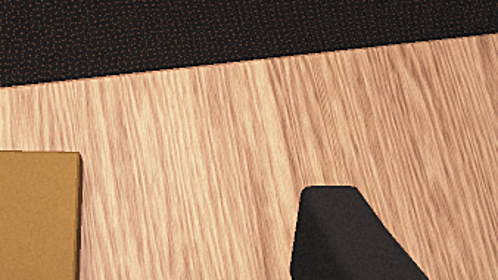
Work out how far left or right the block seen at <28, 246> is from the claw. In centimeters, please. Approximately 4.8 centimeters left.
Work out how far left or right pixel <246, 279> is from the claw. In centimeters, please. Approximately 4.7 centimeters right.
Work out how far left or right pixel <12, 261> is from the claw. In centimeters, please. Approximately 5.4 centimeters left.
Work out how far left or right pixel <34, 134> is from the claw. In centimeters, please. Approximately 5.5 centimeters left.
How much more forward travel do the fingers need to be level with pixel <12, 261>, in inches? About 3.3 inches along the axis.
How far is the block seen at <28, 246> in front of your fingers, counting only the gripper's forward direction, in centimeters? I'd say 8.8 centimeters.
